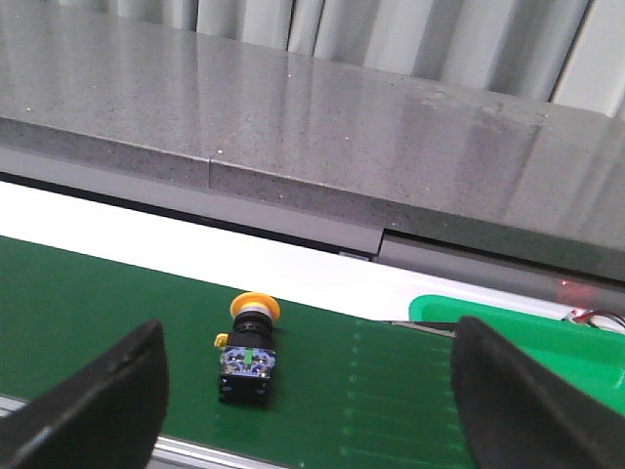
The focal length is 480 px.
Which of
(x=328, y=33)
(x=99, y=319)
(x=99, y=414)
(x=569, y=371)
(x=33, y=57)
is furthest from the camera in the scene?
(x=328, y=33)

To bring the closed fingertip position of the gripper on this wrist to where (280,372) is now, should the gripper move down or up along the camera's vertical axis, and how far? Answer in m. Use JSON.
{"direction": "down", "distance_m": 0.075}

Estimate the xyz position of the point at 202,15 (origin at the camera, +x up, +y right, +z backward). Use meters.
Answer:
(0.409, -0.222, -0.942)

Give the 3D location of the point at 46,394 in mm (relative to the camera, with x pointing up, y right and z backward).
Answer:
(-28, -45, -80)

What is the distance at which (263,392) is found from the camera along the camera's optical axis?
0.315m

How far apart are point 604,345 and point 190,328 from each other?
0.399 m

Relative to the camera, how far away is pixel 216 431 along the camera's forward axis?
0.990 ft

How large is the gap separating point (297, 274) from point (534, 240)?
0.262m

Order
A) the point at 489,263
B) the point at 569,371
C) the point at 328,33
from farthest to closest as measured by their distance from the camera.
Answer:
the point at 328,33 > the point at 489,263 > the point at 569,371

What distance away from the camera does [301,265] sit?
0.551 m

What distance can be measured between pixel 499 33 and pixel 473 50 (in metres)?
0.051

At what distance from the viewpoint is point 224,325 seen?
0.373 m

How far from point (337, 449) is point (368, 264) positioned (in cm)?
28.7

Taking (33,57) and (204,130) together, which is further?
(33,57)

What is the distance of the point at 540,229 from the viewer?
0.523 metres

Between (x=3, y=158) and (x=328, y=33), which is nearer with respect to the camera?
(x=3, y=158)

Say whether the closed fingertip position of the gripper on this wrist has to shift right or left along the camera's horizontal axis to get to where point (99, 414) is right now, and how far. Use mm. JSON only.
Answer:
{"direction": "left", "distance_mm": 36}

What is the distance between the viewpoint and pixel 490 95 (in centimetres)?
92.1

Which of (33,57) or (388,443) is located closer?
(388,443)

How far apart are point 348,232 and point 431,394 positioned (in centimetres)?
25.1

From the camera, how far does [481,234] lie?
531 millimetres

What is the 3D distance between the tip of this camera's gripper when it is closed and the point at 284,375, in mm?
240

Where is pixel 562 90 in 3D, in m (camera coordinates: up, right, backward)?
(0.255, 0.470, -0.919)

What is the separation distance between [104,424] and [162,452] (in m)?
0.250

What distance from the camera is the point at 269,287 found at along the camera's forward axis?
1.686 ft

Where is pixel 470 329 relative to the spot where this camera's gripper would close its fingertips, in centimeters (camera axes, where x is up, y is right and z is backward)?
(0.9, 3.3, 1.2)

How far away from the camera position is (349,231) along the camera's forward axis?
0.566m
